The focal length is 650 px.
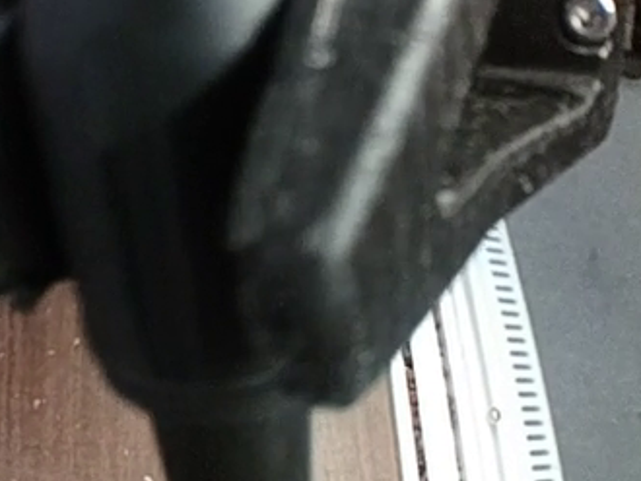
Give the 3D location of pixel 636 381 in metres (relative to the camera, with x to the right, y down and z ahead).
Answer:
(0.267, 0.121, 0.504)

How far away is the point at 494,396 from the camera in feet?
1.47

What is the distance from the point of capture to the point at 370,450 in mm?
396

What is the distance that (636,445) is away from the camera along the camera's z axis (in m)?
0.47

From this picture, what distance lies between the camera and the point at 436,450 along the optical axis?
16.20 inches

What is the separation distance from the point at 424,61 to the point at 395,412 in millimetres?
406

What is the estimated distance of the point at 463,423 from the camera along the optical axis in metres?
0.43

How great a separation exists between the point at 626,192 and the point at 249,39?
68.1 centimetres

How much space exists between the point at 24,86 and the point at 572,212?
59.7cm

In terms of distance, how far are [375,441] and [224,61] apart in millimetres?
390

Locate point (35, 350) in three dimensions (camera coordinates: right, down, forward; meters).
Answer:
(-0.164, 0.066, 0.352)

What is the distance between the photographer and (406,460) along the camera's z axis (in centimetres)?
40.1

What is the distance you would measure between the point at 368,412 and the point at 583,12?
367mm

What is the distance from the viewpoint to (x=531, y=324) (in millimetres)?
495

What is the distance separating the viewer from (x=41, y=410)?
33.6 centimetres

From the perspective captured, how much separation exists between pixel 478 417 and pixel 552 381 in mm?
80

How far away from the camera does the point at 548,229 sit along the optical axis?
559mm

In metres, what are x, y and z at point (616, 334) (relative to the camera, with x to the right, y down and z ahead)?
(0.255, 0.083, 0.524)
